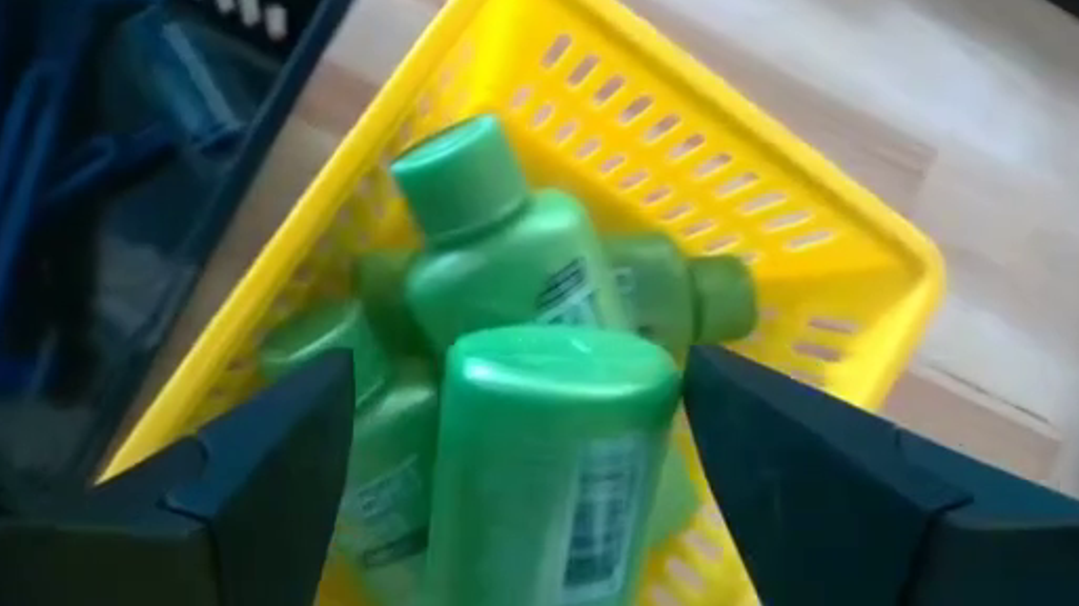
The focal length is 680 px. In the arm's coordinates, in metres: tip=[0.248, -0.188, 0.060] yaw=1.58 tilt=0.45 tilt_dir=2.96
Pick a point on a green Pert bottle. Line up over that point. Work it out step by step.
Green Pert bottle: pixel (385, 495)
Where the gripper would land: (534, 369)
Offset right in the image ≈ -0.023 m
Offset up in the image ≈ -0.023 m
Image right, in the arm's axes = (cos(yaw), sin(yaw)) = (cos(1.58), sin(1.58)) = (-0.009, 1.000)
Image up, in the arm's axes = (-sin(yaw), cos(yaw)) = (-1.000, -0.009)
Move = offset right × image right + offset up × image up = -0.023 × (-0.009, 1.000) + (-0.023) × (-1.000, -0.009) = (0.023, -0.023) m
Target = tip + move = (0.248, -0.188) + (0.023, -0.023) = (0.271, -0.211) m
Distance to move = √(0.023² + (-0.023)²) = 0.033 m
Lined up before moving (within 0.02 m)? 0.033 ≥ 0.02, so no
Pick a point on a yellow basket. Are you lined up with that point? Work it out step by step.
Yellow basket: pixel (634, 129)
Where the gripper would land: (534, 369)
Offset right in the image ≈ 0.026 m
Offset up in the image ≈ 0.047 m
Image right, in the arm's axes = (cos(yaw), sin(yaw)) = (cos(1.58), sin(1.58)) = (-0.009, 1.000)
Image up, in the arm's axes = (-sin(yaw), cos(yaw)) = (-1.000, -0.009)
Move = offset right × image right + offset up × image up = 0.026 × (-0.009, 1.000) + 0.047 × (-1.000, -0.009) = (-0.047, 0.026) m
Target = tip + move = (0.248, -0.188) + (-0.047, 0.026) = (0.201, -0.162) m
Distance to move = √((-0.047)² + 0.026²) = 0.054 m
Lined up (within 0.02 m)? 0.054 ≥ 0.02, so no
